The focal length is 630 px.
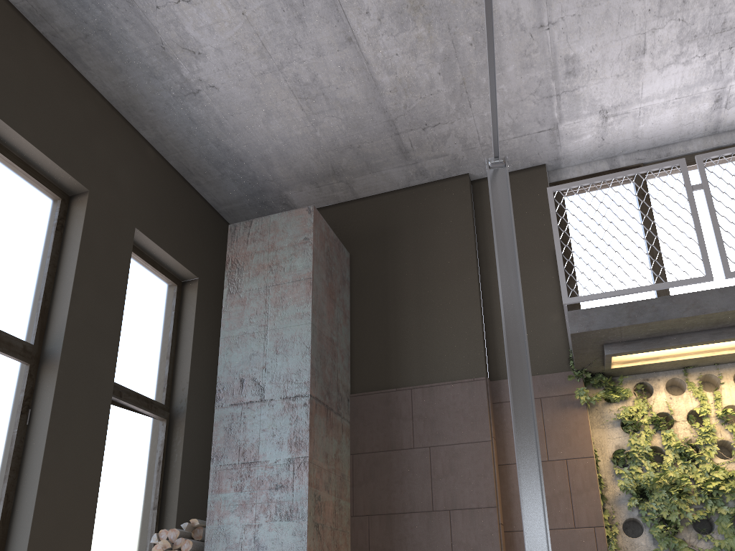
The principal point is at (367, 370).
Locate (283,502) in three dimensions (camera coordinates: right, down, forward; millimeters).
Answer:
(-584, 916, 4359)

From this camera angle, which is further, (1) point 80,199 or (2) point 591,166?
(2) point 591,166

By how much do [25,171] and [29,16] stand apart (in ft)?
3.33

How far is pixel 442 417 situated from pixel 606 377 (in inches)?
50.6

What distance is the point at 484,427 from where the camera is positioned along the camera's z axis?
192 inches

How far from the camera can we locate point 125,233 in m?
4.85

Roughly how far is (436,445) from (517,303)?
3.26m

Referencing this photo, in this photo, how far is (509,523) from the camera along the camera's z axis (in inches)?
185

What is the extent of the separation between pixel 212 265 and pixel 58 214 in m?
1.70

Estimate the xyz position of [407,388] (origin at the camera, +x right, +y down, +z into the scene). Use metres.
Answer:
(0.33, 0.15, 5.20)

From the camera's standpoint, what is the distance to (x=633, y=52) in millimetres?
4507

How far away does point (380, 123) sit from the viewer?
5.13 meters

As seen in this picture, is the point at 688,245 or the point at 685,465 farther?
the point at 688,245

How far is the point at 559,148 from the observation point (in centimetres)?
544

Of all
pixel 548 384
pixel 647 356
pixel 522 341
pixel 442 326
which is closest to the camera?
pixel 522 341

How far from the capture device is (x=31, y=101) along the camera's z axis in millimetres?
4120

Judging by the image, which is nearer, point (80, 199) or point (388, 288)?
point (80, 199)

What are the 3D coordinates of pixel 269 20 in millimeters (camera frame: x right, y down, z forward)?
(-658, -2350, 4225)

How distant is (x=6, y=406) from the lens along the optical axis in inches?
152

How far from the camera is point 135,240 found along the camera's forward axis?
515 centimetres

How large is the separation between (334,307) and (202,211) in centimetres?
174

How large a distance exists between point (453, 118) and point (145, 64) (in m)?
2.37

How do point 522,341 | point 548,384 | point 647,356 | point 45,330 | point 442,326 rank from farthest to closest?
point 442,326
point 548,384
point 647,356
point 45,330
point 522,341
